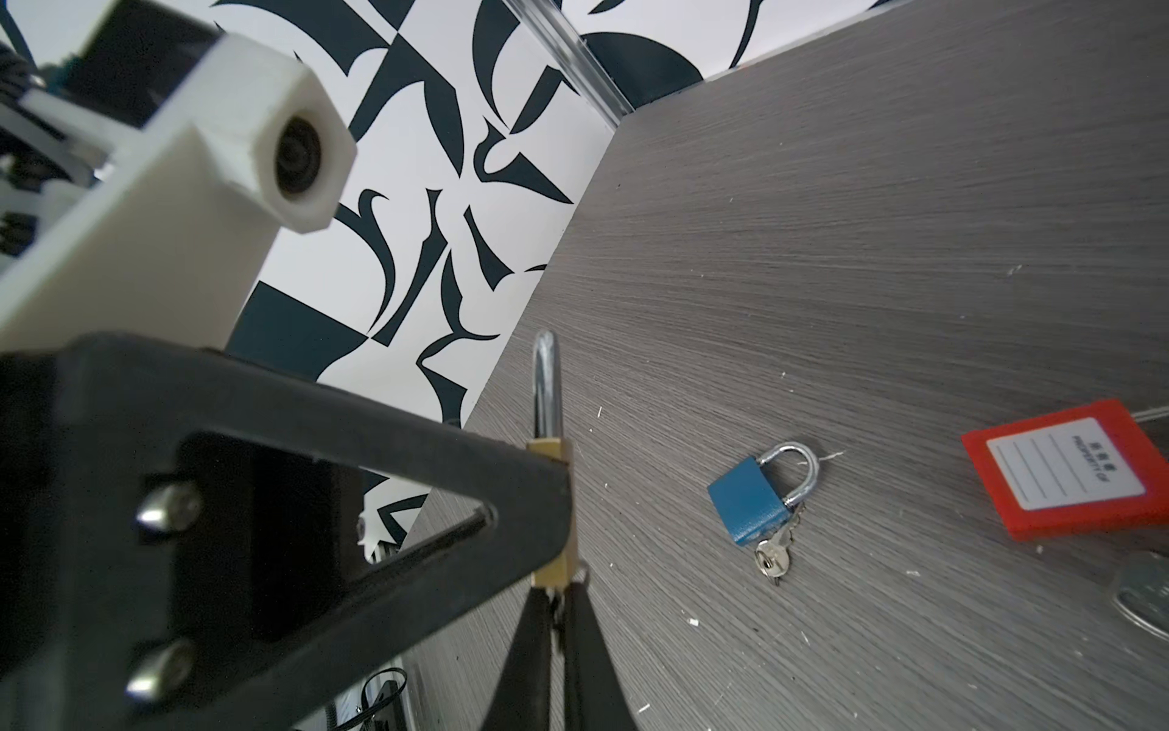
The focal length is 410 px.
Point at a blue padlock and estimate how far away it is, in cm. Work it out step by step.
Position in the image: (752, 511)
Endpoints: (721, 517), (819, 465)
Size in the image = √((819 - 721)² + (517 - 465)²) = 111 px
Physical size ≈ 6.0 cm
Depth = focal length · physical size / size in the image = 410 · 6.0 / 111 = 22.2 cm
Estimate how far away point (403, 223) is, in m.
0.554
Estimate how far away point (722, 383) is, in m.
0.299
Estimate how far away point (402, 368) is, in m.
0.596
